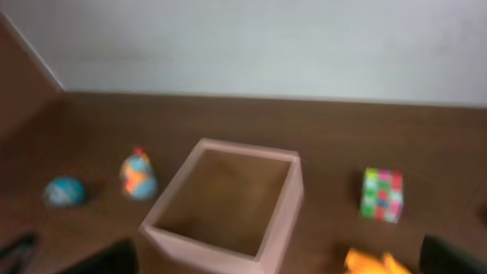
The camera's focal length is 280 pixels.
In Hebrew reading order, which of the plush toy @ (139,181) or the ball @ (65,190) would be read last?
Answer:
the ball
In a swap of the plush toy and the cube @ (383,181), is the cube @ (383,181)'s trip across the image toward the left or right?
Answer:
left
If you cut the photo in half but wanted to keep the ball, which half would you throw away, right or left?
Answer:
right
